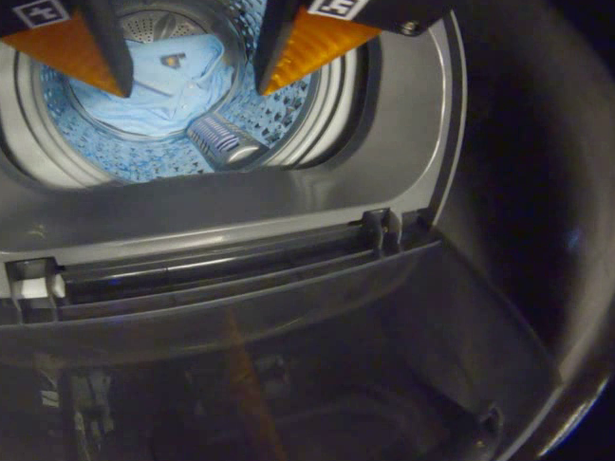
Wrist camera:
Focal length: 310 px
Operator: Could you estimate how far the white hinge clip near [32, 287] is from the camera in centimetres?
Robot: 10.2 cm
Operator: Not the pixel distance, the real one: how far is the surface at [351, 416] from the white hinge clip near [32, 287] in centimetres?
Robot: 16.6 cm
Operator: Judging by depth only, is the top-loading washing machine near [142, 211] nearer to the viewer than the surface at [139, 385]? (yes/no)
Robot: no
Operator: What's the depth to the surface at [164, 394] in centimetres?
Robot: 10.8 cm
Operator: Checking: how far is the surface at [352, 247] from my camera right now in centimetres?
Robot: 22.2 cm
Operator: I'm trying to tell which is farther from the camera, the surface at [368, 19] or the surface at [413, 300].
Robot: the surface at [413, 300]
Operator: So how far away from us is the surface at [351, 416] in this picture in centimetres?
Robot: 11.8 cm
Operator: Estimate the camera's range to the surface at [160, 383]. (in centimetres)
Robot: 11.1 cm
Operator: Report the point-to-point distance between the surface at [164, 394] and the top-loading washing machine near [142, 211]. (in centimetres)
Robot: 11.8 cm
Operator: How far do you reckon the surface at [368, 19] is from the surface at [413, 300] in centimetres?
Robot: 17.1 cm
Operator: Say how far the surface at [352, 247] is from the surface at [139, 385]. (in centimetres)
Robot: 16.6 cm
